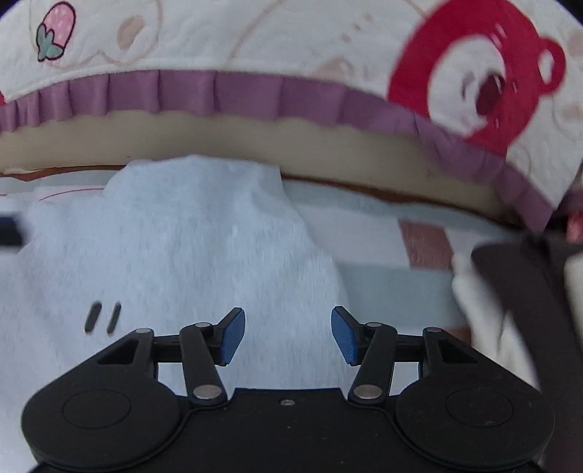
From this vantage point, how far off is the spot at (333, 99)? (in cm)
Answer: 20.7 cm.
Please report the distance between the lens and the spot at (375, 329). (in cm)
Answer: 9.3 cm.
Straight-line distance, the spot at (489, 143) to the spot at (344, 255)? (in cm)
Answer: 20.9 cm.
How far back from the lens is the spot at (489, 143)? (in cm)
Answer: 21.3 cm.
Depth to the spot at (306, 142), please. (in cm)
Answer: 24.8 cm.
Is the spot at (500, 305) further back in the scene than the spot at (352, 333)? (yes/no)
Answer: Yes.
What depth would a depth sensor at the camera report for the spot at (344, 255)? (in cm)
Answer: 23.0 cm.
